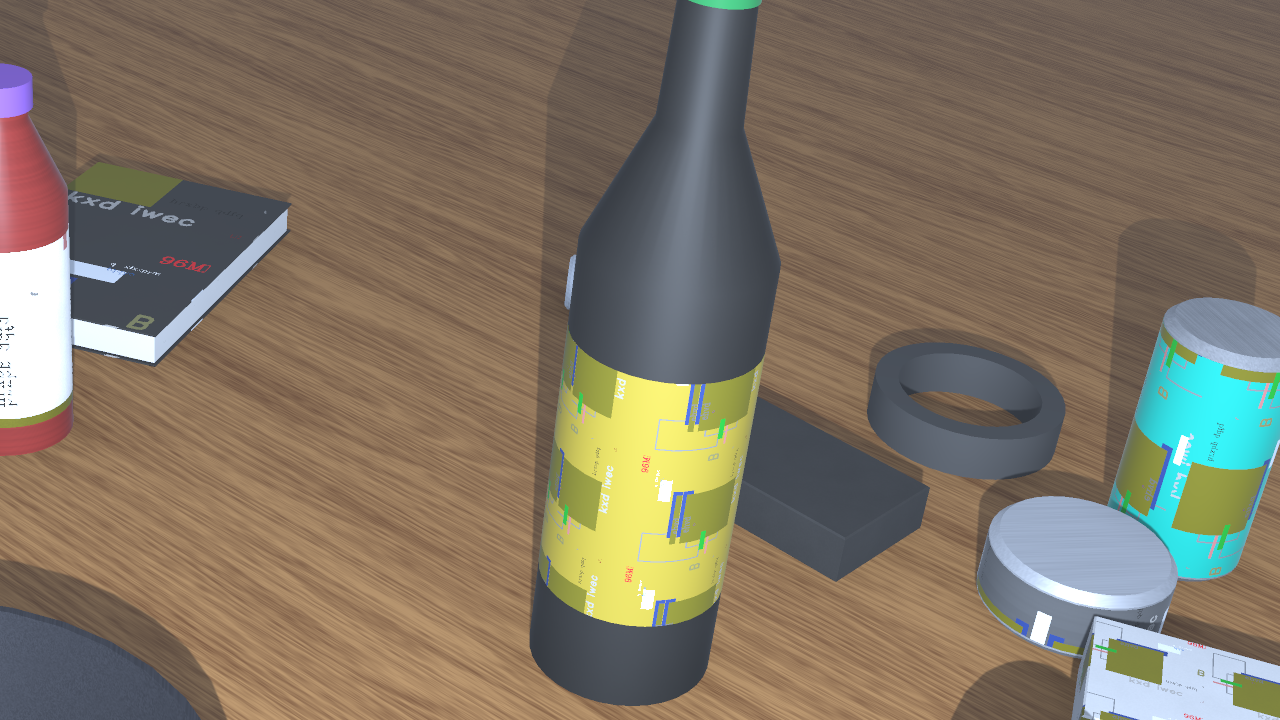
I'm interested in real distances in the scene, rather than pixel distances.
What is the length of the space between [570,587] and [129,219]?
43.0cm

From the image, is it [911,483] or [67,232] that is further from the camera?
[911,483]

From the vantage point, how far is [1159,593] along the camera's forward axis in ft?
2.616

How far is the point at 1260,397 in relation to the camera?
2.679 feet

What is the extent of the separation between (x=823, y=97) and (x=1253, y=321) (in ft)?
1.956

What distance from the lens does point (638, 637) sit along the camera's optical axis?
72.0cm

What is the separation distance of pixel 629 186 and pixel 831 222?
0.548m

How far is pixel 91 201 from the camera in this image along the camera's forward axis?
1.034 m

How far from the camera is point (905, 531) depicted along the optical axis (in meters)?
0.867

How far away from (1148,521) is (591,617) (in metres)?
0.294

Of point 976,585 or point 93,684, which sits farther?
point 976,585

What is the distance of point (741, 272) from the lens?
2.146 feet

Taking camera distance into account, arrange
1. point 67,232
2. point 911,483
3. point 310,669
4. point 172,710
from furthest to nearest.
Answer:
point 911,483 → point 67,232 → point 310,669 → point 172,710

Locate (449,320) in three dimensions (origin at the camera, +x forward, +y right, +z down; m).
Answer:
(1.003, -0.104, -0.022)

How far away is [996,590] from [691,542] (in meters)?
0.179

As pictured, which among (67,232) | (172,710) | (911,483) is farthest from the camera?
(911,483)

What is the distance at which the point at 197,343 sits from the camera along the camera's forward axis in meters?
0.946

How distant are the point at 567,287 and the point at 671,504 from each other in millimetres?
342

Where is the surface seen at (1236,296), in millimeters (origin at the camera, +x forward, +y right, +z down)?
(1167, 380, -40)

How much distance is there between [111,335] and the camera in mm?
920

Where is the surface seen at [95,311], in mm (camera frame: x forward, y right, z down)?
(925, -275, -24)

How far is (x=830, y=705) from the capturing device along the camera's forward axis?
2.472ft
